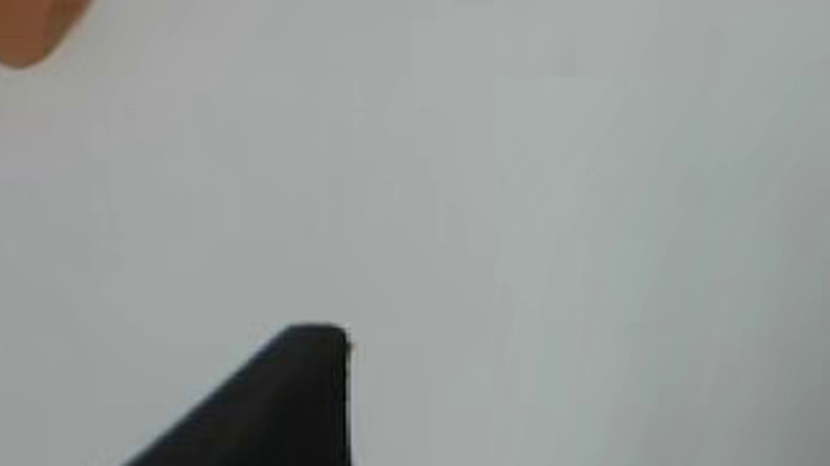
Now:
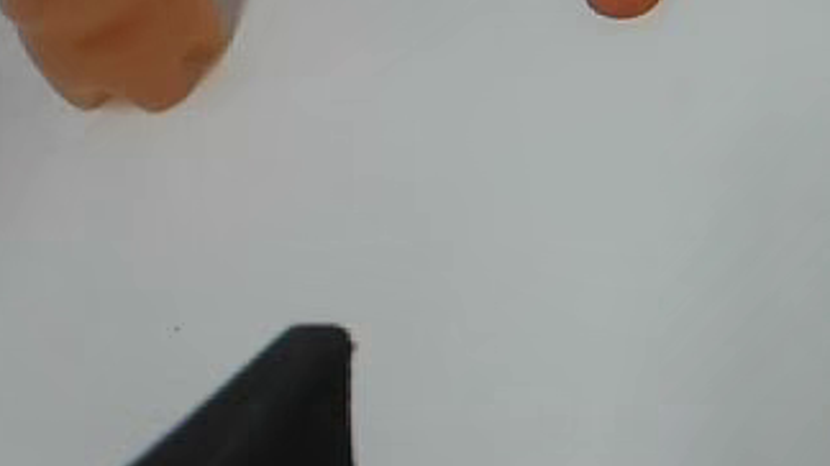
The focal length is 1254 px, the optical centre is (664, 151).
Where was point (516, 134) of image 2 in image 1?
[400, 99]
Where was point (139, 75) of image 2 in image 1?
[0, 31]
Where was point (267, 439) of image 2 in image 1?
on the gripper
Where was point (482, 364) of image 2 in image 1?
[367, 340]
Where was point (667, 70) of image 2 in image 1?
[555, 33]
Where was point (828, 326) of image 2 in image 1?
[710, 301]
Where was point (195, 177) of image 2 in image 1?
[65, 141]
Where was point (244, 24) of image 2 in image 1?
out of view
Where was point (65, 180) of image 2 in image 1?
out of view
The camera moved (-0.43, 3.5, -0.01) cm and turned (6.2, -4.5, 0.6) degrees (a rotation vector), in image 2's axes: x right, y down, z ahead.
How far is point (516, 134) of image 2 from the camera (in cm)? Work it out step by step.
In image 1: (400, 99)
Lens distortion: small
Corrected for the turn = (400, 99) rotated by (-6.2, 4.5, -0.6) degrees = (501, 237)
Shift in y = 237 - 134 = 103 px
Pixels from centre = 237 - 151 = 86 px
Depth = (focal length * move down - pixels from centre * move ahead) / shift = (1254 * 3.5 - 86 * (-0.01)) / 103 = (4389 - (-0.86)) / 103 = 4389.86 / 103 = 42.6 cm
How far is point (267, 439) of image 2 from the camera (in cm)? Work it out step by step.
In image 1: it moves with the camera, so can't triangulate
Depth ~ 9.6 cm
